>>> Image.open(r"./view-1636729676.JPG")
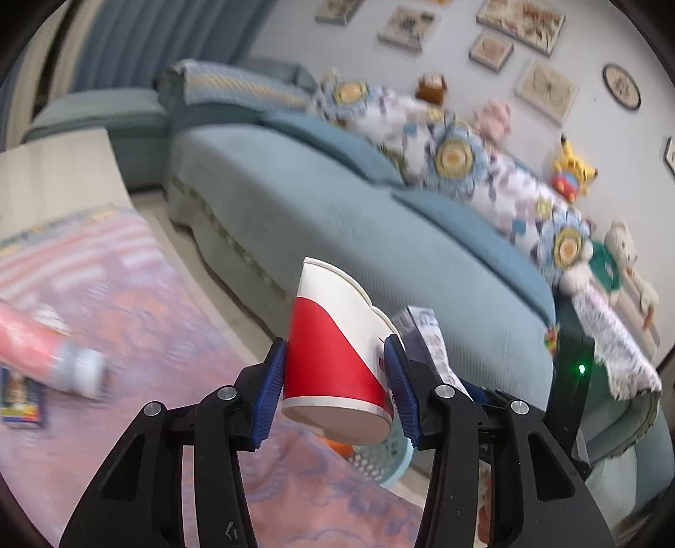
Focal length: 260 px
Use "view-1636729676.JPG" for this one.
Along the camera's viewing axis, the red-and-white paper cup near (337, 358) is 98 mm out.
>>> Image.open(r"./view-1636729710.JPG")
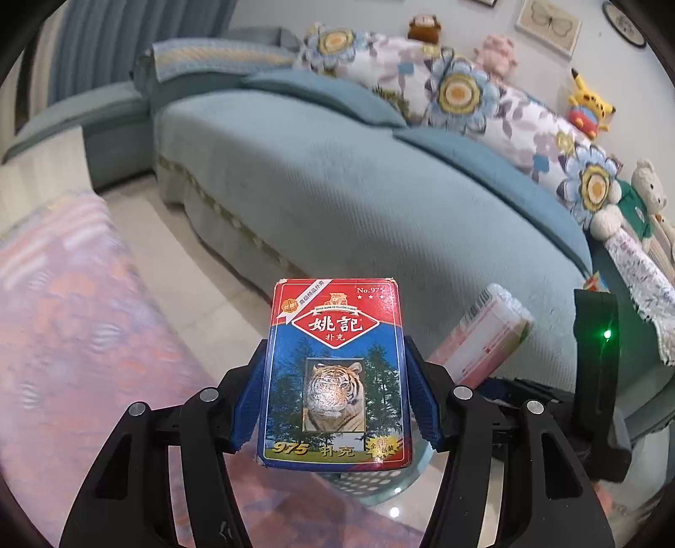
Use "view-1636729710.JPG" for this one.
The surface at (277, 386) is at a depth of 94 mm.
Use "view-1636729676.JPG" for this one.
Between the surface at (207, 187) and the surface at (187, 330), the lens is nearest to the surface at (187, 330).
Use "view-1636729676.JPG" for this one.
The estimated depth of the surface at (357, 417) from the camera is 87 mm.
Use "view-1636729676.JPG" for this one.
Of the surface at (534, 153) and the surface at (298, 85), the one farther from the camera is the surface at (298, 85).
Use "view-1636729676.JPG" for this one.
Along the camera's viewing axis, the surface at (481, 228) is 736 mm out.
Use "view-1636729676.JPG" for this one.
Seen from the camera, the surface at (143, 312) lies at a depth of 204 mm.
